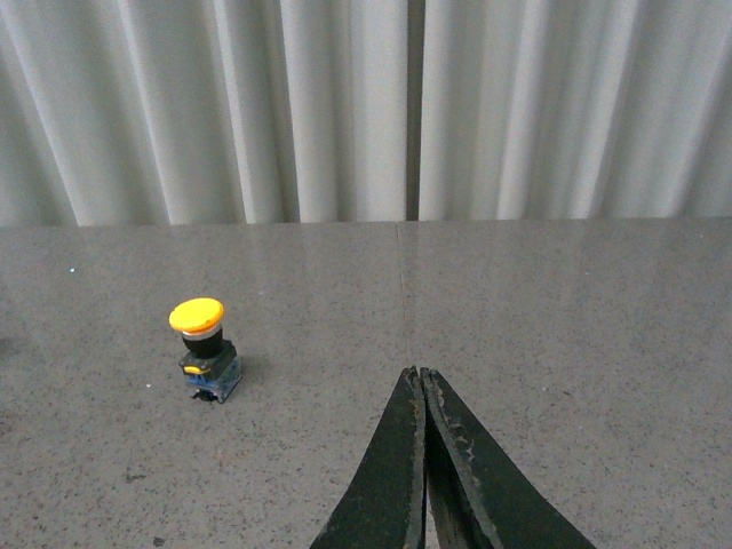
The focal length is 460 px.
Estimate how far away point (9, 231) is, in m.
0.660
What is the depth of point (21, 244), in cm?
62.2
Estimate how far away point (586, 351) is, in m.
0.401
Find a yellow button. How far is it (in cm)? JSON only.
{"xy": [197, 315], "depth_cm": 32.8}
